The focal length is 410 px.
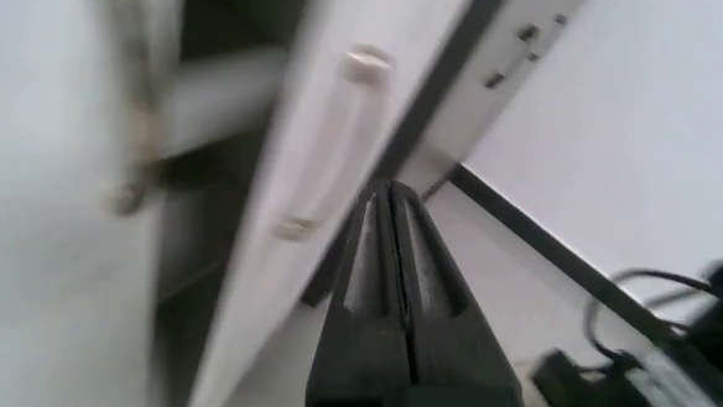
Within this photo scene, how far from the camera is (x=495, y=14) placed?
42.5cm

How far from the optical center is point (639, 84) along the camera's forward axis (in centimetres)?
78.9

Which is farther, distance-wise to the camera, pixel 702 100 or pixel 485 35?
pixel 702 100

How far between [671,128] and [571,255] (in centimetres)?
35.6

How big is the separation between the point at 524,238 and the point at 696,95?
17.98 inches

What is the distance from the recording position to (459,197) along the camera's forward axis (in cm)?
108.1

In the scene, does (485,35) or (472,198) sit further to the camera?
(472,198)

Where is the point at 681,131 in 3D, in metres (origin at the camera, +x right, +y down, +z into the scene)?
(0.621, -0.139, 0.784)

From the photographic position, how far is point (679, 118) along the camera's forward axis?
77.7 centimetres

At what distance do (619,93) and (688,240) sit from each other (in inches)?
13.70

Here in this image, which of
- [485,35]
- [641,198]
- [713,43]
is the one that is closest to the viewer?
[485,35]

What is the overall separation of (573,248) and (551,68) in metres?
0.432

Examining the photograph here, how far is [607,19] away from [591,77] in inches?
4.29

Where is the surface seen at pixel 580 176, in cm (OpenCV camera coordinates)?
(49.4, -6.2, 91.8)

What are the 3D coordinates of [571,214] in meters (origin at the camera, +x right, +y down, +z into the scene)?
(0.495, 0.026, 0.956)

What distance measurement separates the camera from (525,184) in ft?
3.257

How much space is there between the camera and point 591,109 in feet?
2.792

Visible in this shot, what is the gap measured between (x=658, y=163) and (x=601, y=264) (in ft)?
0.881

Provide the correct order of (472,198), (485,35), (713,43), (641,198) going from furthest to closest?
(472,198), (641,198), (713,43), (485,35)

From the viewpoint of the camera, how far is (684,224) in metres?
0.836

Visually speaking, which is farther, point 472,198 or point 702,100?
point 472,198

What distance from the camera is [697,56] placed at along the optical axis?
0.720m

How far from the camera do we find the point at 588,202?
924 millimetres
